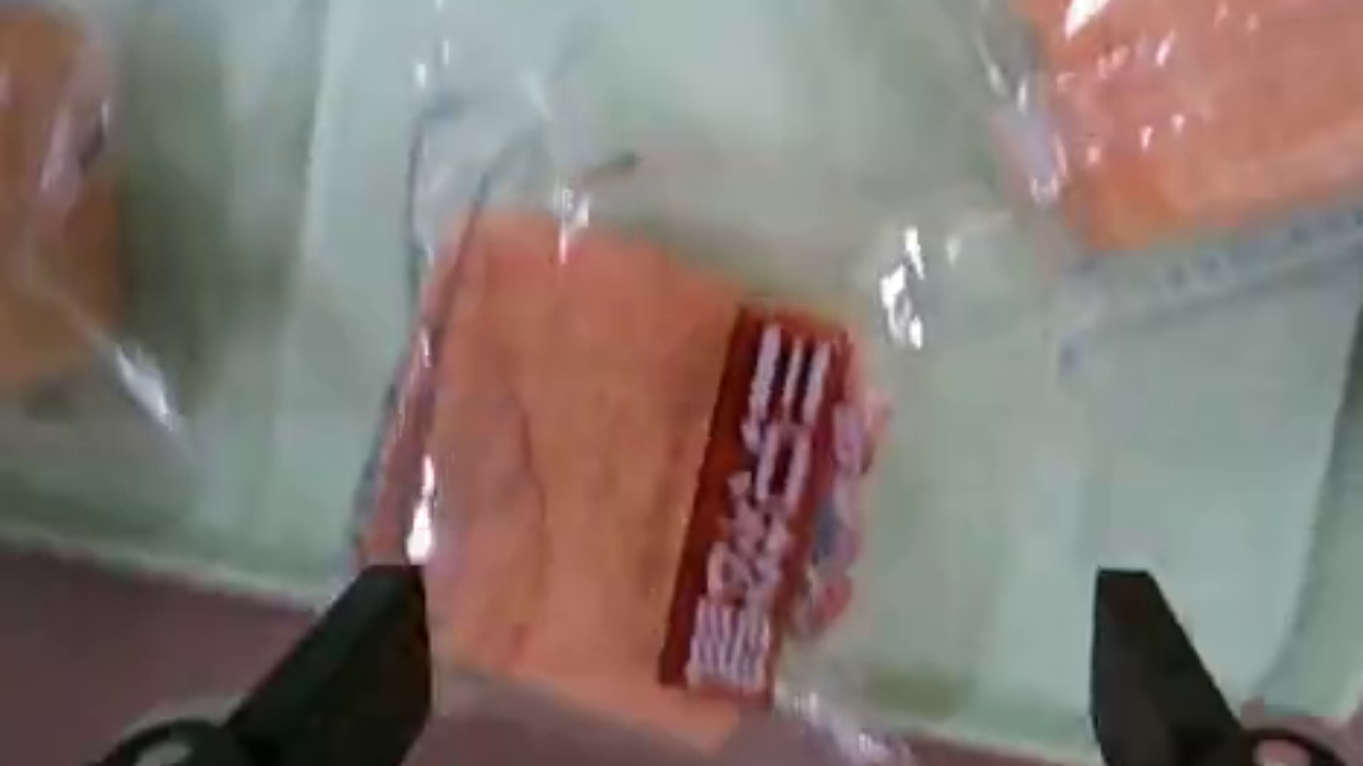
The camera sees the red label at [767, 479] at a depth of 17cm.
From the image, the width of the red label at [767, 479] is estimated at 2cm.
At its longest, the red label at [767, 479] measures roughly 6cm.
